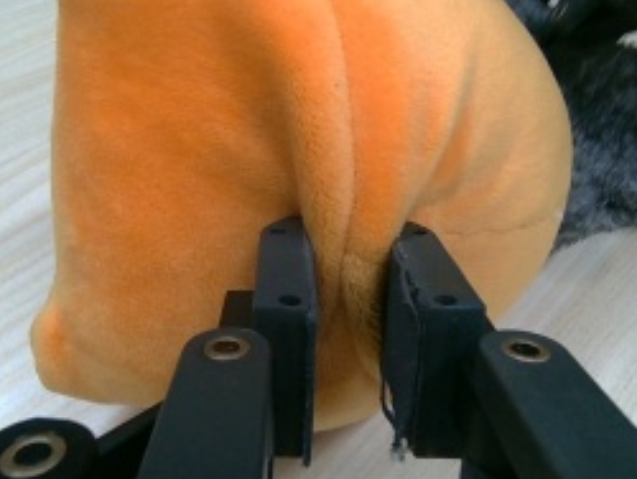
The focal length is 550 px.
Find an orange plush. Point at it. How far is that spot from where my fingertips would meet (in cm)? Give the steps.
Where the fingertips would meet: pixel (346, 268), depth: about 11.2 cm
Orange plush: pixel (291, 123), depth: about 9.2 cm
Ahead = object depth - fingertip depth = 9.2 - 11.2 = -2.0 cm
Right of the fingertips: about -1.1 cm
Down from the fingertips: about -2.5 cm
Straight-line distance = sqrt(ahead^2 + right^2 + down^2) = sqrt((-2.0)^2 + (-1.1)^2 + (-2.5)^2) = 3.4 cm
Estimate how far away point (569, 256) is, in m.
0.205
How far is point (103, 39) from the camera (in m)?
0.094
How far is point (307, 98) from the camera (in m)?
0.089
